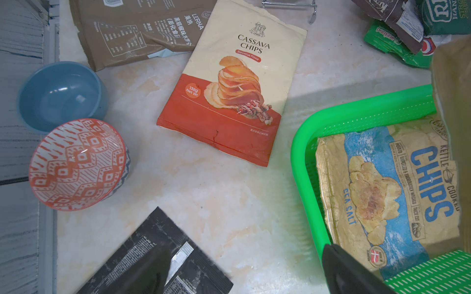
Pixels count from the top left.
left or right from the jaws to the red-patterned bowl at pixel (76, 163)	left
sideways alignment to the blue bowl at pixel (61, 96) (centimetres; count right as positive)	-29
the blue bowl at pixel (61, 96) forward distance from tips along the gripper's axis (centimetres)	22
the red-patterned bowl at pixel (76, 163) observed depth (centimetres)	24
vertical aim offset for the blue bowl at pixel (61, 96), gripper frame (centimetres; use signs: + is up)	5
